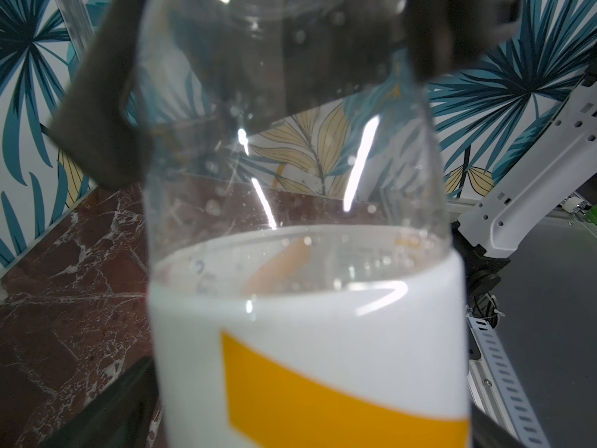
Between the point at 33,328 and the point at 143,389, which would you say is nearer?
the point at 143,389

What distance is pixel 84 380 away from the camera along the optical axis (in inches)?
12.33

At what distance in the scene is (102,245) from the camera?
0.46 meters

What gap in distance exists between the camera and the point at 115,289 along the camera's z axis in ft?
1.33

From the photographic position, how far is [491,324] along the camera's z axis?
1.532ft

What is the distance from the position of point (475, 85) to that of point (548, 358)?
48.4 cm

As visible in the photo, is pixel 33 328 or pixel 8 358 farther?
pixel 33 328

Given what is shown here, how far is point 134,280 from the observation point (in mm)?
421

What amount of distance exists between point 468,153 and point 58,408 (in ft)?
2.88

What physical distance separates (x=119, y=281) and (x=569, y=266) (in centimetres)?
91.6

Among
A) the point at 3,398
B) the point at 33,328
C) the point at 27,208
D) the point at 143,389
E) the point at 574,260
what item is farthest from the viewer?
the point at 574,260

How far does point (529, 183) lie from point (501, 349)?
0.902 ft

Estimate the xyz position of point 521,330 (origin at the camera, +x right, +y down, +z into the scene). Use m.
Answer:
(0.384, 0.173, 0.469)

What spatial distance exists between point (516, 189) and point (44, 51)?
0.81m

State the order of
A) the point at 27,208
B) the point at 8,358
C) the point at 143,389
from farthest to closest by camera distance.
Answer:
1. the point at 27,208
2. the point at 8,358
3. the point at 143,389

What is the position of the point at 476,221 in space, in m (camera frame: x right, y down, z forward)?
(0.242, -0.003, 0.365)

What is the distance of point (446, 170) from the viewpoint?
26.51 inches

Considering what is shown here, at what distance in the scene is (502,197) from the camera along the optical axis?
33.7cm

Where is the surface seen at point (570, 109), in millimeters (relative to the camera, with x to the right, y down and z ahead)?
(285, -114, 289)

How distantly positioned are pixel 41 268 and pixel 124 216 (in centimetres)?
16.0

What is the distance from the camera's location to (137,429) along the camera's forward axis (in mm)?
75

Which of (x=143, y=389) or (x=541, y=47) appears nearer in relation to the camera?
(x=143, y=389)

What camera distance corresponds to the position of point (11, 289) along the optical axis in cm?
37.5
